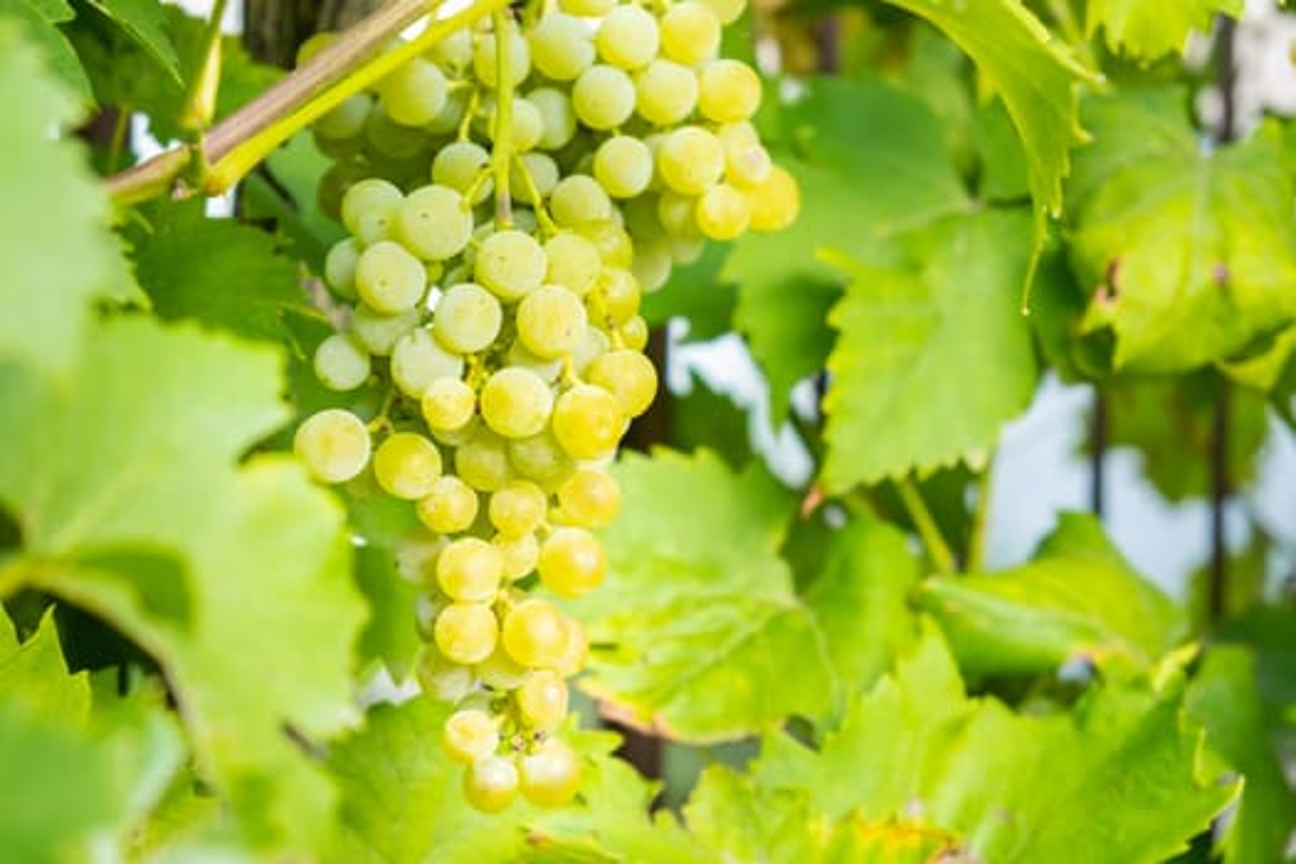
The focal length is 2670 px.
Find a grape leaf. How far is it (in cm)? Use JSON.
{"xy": [847, 211], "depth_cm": 67.9}
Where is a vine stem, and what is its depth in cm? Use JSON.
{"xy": [926, 527], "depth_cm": 71.9}
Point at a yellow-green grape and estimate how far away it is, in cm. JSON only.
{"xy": [588, 423], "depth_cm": 47.4}
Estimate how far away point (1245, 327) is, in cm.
64.8
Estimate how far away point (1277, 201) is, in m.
0.653
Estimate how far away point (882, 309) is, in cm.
64.9
